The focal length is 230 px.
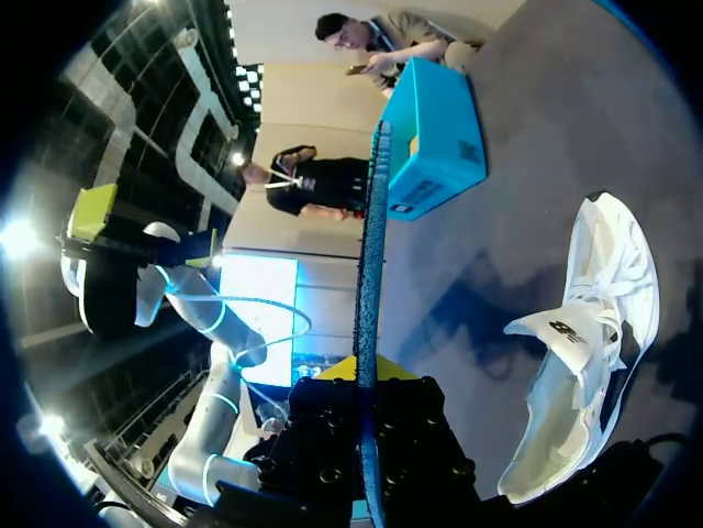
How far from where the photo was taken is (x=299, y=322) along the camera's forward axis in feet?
6.12

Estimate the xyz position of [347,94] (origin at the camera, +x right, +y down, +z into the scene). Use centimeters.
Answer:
(-19.4, -174.2, 179.9)

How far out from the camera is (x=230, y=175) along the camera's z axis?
4287 millimetres

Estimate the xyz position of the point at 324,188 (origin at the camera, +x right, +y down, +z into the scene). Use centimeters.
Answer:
(-33.2, -63.7, 170.3)

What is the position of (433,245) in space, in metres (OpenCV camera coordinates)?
(0.161, -0.060, 0.547)

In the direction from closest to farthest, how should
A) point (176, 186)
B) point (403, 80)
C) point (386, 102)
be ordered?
point (403, 80), point (386, 102), point (176, 186)

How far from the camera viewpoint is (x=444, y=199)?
0.48 metres

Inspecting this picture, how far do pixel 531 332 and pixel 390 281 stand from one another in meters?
0.76

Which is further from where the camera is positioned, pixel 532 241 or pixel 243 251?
pixel 243 251

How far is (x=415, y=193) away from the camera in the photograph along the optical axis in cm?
47.6

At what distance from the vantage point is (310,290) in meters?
1.84

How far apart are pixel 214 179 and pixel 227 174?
0.38 m

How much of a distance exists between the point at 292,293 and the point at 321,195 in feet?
2.64

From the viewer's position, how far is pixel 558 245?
8.38 inches

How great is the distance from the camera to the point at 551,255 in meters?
0.22

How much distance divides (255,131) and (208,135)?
1264mm

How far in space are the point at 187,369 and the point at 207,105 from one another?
5.45 meters

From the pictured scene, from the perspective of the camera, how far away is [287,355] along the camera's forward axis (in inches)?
67.49

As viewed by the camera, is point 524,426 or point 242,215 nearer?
point 524,426

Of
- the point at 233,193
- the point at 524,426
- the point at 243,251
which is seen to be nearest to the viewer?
the point at 524,426

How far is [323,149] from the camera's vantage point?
82.37 inches

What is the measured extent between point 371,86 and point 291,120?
3.027 ft

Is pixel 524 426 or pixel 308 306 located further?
pixel 308 306
